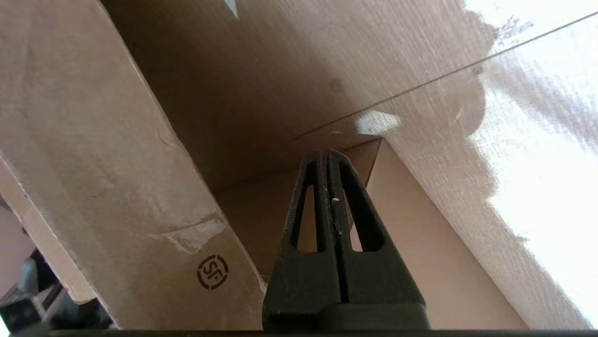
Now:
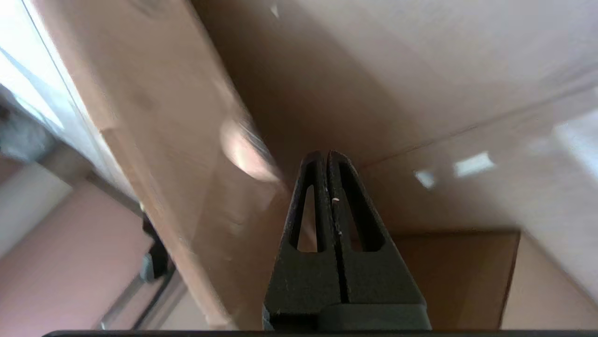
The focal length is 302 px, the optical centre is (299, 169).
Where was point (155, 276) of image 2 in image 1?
[39, 288]
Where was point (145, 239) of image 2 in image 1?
[30, 244]
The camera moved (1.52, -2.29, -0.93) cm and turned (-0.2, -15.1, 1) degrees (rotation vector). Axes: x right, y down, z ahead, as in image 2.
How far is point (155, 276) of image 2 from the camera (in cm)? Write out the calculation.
Match in image 1: (39, 288)
Lens distortion: small
Without the rotation = (39, 288) rotated by (0.2, 15.1, -1) degrees = (156, 271)
Disparity in y = 271 - 276 = -5 px, too small to triangulate
Depth ≈ 114.8 cm
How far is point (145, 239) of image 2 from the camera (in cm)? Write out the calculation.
Match in image 1: (30, 244)
Lens distortion: small
Without the rotation = (30, 244) rotated by (0.2, 15.1, -1) degrees = (149, 234)
Disparity in y = 234 - 239 = -5 px, too small to triangulate
Depth ≈ 122.3 cm
